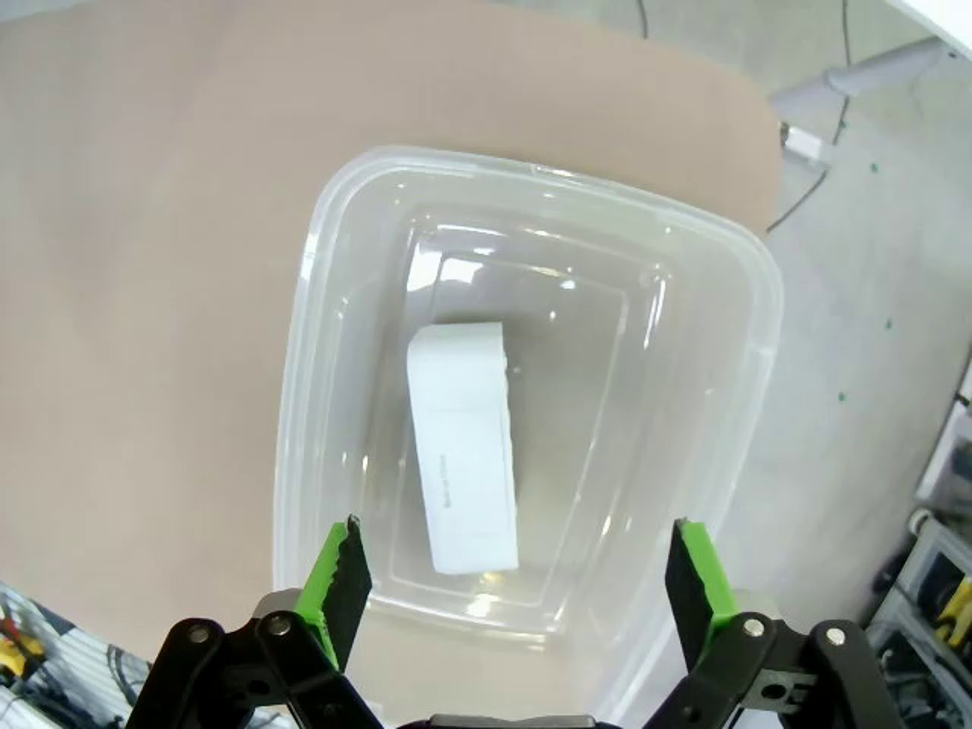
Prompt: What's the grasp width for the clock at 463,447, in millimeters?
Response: Something like 47 mm.

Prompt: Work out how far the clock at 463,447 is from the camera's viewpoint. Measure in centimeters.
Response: Maybe 27.4 cm.

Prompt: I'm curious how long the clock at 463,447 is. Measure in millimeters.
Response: Around 139 mm long.

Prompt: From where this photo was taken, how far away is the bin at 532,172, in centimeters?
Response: That's 20.5 cm.

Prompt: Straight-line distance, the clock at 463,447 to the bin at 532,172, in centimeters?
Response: About 13.7 cm.

